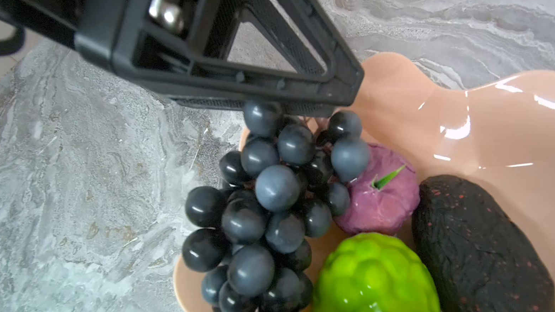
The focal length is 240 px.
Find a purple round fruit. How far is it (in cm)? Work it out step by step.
Location: (382, 200)
Opposite edges: (350, 182), (412, 212)
Size in the image = √((412 - 350)² + (212 - 182)²) = 69 px
Real size ≈ 3.9 cm
Depth = focal length × real size / size in the image = 240 × 3.9 / 69 = 13.6 cm
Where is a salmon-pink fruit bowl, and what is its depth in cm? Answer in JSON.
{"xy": [498, 124], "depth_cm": 15.2}
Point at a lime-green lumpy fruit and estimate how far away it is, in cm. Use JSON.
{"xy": [368, 296], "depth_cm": 10.0}
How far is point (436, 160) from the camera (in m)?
0.176
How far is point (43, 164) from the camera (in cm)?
29.2
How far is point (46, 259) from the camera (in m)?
0.238
